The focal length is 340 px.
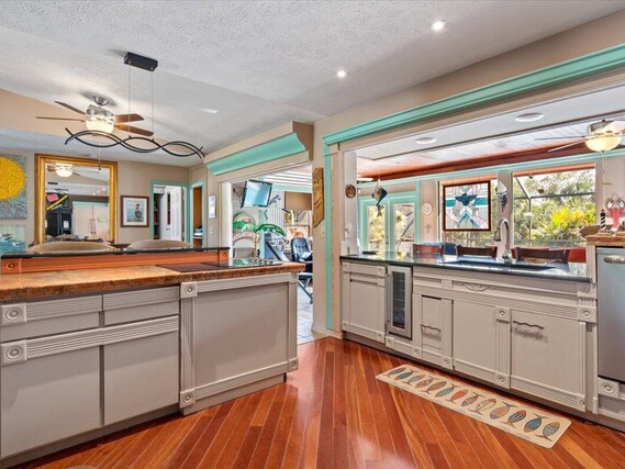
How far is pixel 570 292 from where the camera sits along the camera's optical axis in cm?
229

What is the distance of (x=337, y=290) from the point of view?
397 centimetres

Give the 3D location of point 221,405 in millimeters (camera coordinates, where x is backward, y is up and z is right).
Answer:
(-2424, -1214, -648)

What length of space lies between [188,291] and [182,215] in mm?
5710

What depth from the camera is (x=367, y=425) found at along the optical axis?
218 centimetres

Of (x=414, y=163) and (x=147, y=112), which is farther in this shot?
(x=414, y=163)

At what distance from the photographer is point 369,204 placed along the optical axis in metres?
9.51

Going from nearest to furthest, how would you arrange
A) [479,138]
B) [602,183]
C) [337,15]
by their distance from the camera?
[337,15] → [479,138] → [602,183]

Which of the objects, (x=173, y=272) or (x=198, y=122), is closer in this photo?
(x=173, y=272)

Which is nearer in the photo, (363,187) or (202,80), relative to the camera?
(202,80)

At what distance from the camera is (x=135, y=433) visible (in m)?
2.08

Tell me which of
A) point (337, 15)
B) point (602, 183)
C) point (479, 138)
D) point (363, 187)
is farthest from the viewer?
point (363, 187)

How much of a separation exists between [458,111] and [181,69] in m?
2.39

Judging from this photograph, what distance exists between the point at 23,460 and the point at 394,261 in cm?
296

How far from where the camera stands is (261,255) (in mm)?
8362

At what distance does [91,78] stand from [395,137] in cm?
346

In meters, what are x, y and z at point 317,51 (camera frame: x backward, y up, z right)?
(-2.60, 1.39, 0.04)

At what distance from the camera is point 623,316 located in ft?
6.90

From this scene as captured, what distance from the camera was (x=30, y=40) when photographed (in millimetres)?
3124

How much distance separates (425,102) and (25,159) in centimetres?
636

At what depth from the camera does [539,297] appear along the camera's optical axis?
242cm

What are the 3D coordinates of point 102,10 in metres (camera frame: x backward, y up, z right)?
(-2.14, 1.41, -1.32)

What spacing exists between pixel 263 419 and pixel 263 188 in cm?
638
